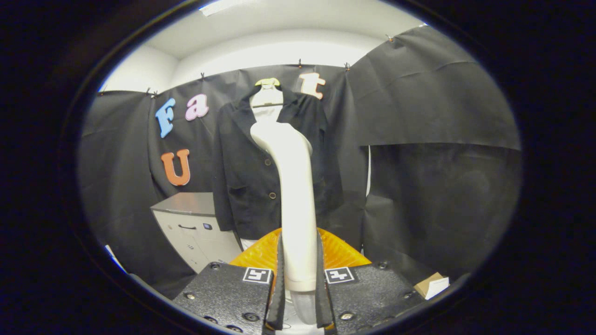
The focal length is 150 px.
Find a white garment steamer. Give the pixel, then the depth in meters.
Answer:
[294, 195], 0.130 meters

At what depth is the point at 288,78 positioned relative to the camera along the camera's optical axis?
2.946 feet

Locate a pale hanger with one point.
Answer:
(267, 82)

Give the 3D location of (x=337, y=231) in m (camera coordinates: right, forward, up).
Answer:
(0.286, 1.100, -0.581)

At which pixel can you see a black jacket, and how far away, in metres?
(247,177), 0.486 metres

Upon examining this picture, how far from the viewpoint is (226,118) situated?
478 millimetres

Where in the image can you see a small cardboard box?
(433, 284)

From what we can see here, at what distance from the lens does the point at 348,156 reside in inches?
40.64

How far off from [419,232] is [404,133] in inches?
25.01

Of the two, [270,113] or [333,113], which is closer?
[270,113]

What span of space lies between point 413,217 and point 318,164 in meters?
0.678

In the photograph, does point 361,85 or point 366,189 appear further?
point 366,189

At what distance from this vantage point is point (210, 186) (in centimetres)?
93.5

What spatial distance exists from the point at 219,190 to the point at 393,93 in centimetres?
95.3

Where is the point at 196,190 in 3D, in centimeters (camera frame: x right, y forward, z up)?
(-79.6, 91.6, -18.4)

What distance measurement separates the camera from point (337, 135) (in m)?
1.034

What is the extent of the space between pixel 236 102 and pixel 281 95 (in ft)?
0.584

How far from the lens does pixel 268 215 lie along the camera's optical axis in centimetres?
49.2

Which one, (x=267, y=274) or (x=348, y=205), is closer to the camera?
(x=267, y=274)

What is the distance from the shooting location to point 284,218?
4.76 inches

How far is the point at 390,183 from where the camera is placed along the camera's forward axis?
0.827 m
